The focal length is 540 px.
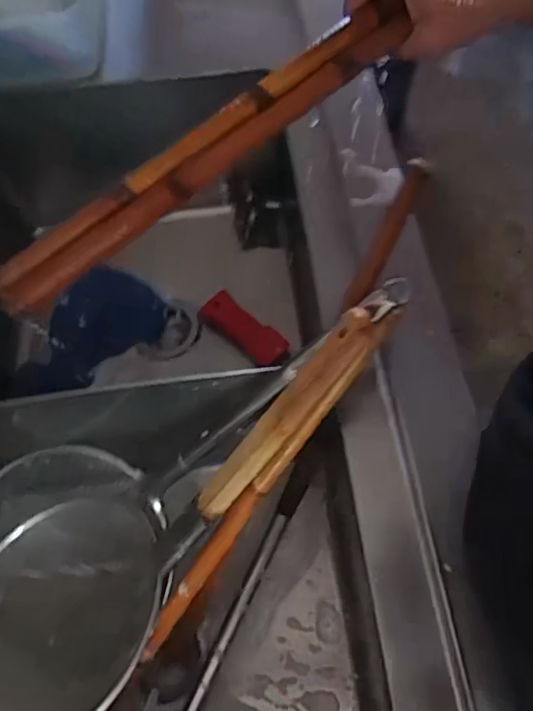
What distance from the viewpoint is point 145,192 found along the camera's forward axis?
1.306ft

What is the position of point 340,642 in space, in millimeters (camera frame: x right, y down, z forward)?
(97, 359, 706)

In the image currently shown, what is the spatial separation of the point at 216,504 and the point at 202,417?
0.130m

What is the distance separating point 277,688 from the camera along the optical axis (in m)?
0.697

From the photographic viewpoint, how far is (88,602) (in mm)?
721

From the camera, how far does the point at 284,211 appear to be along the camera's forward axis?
989mm

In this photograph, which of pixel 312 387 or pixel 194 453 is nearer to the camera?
pixel 312 387

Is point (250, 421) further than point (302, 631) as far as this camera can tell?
No

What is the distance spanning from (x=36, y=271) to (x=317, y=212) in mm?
431

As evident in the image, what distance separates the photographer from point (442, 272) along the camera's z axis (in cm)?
164.3

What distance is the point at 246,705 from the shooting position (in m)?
0.695

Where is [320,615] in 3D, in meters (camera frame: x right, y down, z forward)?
(0.072, 0.329, 0.713)

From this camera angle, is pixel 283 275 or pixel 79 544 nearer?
pixel 79 544

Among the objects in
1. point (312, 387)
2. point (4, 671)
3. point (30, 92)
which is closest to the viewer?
point (312, 387)

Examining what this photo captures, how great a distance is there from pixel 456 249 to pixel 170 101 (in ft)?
3.664

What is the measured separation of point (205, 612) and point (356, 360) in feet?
1.455

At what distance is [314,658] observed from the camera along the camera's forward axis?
27.72 inches

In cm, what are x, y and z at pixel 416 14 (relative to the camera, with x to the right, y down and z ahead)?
(11.6, -26.2, 38.5)

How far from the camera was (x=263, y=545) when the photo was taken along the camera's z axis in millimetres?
735

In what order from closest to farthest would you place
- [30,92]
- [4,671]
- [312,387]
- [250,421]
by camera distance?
1. [312,387]
2. [250,421]
3. [4,671]
4. [30,92]

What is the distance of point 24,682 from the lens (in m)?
0.686

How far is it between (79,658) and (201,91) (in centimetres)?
76.4

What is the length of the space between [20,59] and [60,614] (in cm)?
72.3
